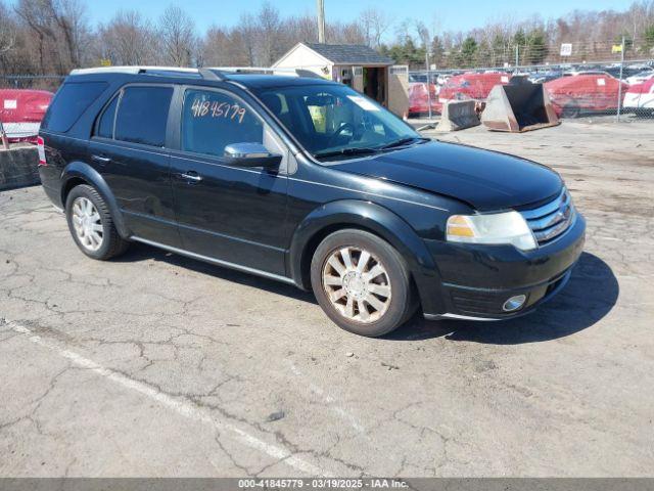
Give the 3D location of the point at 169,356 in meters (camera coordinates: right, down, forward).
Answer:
(-1.06, 0.74, 3.74)

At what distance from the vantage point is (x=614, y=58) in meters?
40.9

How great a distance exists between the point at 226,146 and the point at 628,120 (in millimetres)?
17476

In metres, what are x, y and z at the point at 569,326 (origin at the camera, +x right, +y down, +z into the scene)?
(1.72, 0.58, 3.97)

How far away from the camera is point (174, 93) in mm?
4688

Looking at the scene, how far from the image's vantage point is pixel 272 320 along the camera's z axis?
4238mm

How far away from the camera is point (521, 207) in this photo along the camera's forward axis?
355 centimetres

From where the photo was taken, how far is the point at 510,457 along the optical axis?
2686mm

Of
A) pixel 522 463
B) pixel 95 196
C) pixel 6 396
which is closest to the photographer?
pixel 522 463

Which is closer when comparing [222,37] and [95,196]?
[95,196]

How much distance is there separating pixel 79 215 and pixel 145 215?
3.69 ft

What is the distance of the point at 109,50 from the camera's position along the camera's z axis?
47.0m

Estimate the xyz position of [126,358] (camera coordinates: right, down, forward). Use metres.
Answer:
(-1.34, 0.75, 3.72)

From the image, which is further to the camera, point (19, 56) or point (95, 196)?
point (19, 56)

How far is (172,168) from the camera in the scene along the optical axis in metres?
4.59

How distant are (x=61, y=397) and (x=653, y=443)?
3207 millimetres

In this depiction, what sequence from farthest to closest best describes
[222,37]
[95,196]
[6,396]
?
[222,37] → [95,196] → [6,396]

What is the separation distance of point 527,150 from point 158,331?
1029 cm

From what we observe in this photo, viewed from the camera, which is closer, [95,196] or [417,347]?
[417,347]

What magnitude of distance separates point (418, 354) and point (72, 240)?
4584 mm

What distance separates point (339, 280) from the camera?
12.8ft

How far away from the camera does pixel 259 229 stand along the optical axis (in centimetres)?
421

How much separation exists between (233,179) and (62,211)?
264 cm
